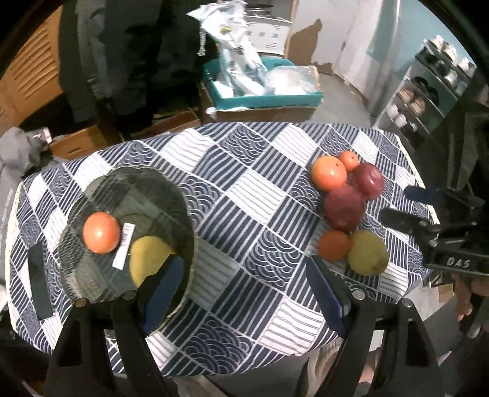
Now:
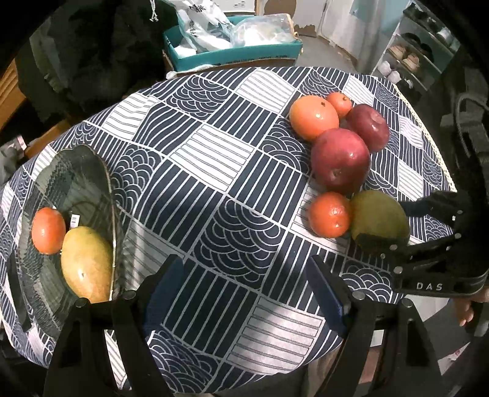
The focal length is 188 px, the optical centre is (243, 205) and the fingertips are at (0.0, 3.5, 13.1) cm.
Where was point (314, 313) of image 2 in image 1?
[319, 312]
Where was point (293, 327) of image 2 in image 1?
[304, 320]
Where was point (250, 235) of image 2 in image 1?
[279, 255]
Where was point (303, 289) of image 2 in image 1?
[312, 294]
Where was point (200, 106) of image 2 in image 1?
[245, 153]
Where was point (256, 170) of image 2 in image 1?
[286, 210]
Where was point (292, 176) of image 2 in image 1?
[309, 216]
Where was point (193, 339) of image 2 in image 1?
[238, 325]
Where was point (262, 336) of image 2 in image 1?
[285, 324]
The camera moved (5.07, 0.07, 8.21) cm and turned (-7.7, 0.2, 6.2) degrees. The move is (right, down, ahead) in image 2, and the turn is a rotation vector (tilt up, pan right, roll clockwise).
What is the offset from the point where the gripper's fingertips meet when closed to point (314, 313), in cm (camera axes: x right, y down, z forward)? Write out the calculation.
Same point in image 1: (319, 312)
Lens distortion: too large to triangulate
Estimated depth ≈ 15.3 cm
Right of the camera ≈ 7.0 cm
Down from the camera ≈ 10.5 cm
Offset = (right, down, depth) − fingertips = (7.0, 10.5, 15.3) − (0.0, 3.5, 13.1) = (7.0, 7.0, 2.2) cm
Would the fingertips close on that exact spot? no
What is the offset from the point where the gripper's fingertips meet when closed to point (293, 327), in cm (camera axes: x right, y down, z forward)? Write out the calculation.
Same point in image 1: (304, 320)
Lens distortion: too large to triangulate
Estimated depth ≈ 14.7 cm
Right of the camera ≈ 4.8 cm
Down from the camera ≈ 11.6 cm
Offset = (right, down, depth) − fingertips = (4.8, 11.6, 14.7) − (0.0, 3.5, 13.1) = (4.8, 8.1, 1.6) cm
Would the fingertips close on that exact spot? no
